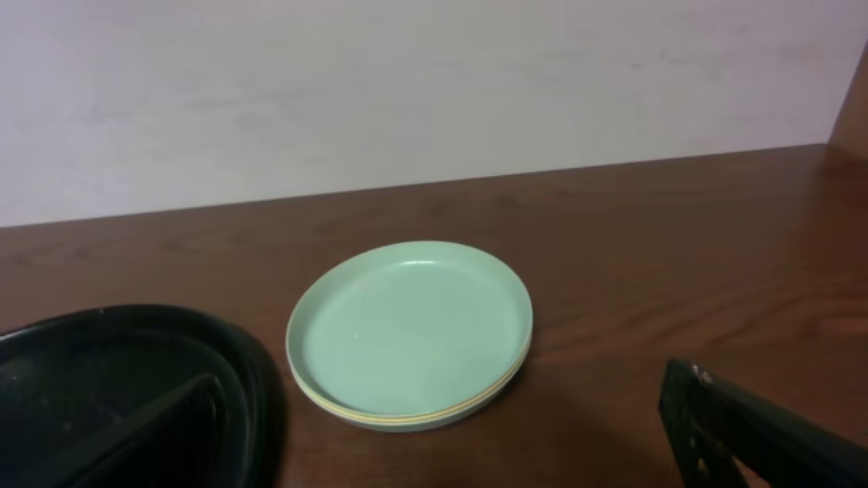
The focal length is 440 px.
### Determine the left-right offset of the plate at 408,331 from the fingertips. Report lengths in centimeters. Use a full sentence.
Measured left/right from the fingertips, the plate at 408,331 sits 1.8 centimeters to the left.

### From the tips of the fingers, how far forward along the approach axis is the plate at 408,331 (centimeters)? Use a full sentence.
The gripper's remaining advance to be level with the plate at 408,331 is 21.1 centimeters.

